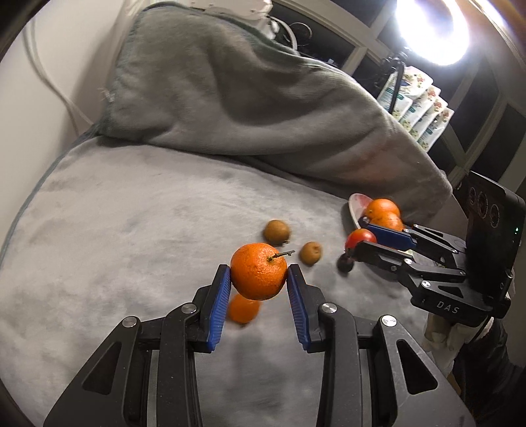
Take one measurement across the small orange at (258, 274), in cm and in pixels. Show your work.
Real size ≈ 3.5 cm
Opposite edges: (258, 243), (258, 300)
Apparent size = 300 − 243 = 57 px
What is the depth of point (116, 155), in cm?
20.0
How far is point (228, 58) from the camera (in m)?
0.19
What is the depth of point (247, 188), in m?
0.27
